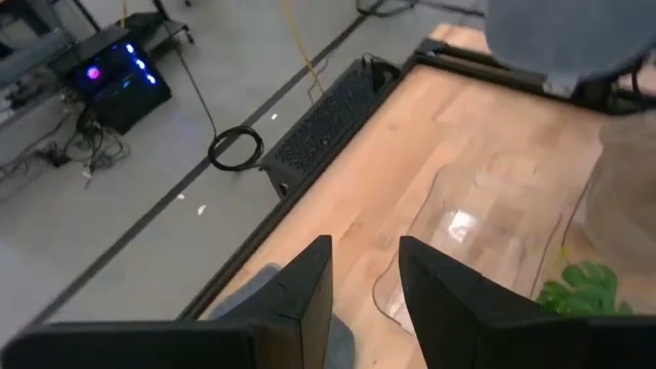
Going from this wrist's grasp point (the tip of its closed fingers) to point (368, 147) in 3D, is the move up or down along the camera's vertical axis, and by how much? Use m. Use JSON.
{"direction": "up", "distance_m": 0.103}

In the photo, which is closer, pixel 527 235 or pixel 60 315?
pixel 527 235

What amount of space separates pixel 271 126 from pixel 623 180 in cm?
183.3

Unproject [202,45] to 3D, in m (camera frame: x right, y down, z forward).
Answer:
(-1.074, -1.194, 2.765)

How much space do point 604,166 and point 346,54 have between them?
2.23 meters

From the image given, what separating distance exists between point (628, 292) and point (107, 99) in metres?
2.58

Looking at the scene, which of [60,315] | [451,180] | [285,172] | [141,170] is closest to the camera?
[451,180]

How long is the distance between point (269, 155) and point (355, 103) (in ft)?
1.14

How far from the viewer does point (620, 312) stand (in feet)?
1.16

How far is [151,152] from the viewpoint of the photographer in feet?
6.82

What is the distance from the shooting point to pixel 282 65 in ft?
7.98

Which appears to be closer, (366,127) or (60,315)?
(366,127)

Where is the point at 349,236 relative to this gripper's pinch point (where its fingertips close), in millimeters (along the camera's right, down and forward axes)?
(21, 63, 463)

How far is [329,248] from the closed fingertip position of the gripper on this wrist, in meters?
0.02

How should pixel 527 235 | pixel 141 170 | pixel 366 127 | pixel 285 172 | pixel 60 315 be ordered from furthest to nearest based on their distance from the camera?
pixel 141 170
pixel 60 315
pixel 285 172
pixel 366 127
pixel 527 235

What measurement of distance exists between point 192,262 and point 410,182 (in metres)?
1.29

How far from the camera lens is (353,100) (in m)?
1.16

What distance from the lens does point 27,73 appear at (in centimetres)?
197.9

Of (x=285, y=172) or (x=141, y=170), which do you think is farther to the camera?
(x=141, y=170)

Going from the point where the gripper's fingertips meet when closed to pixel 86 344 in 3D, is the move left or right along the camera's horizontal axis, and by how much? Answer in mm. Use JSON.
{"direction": "left", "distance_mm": 37}

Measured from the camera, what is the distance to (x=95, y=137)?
87.60 inches

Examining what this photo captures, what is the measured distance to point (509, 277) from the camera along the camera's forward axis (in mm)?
493

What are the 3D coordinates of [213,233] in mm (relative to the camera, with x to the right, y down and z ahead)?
(-580, 223, 1643)

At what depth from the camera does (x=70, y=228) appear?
1.81m

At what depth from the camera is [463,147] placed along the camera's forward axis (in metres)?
0.65

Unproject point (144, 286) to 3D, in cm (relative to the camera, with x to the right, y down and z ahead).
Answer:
(-86.6, 45.6, 152.9)

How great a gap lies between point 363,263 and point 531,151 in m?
0.38
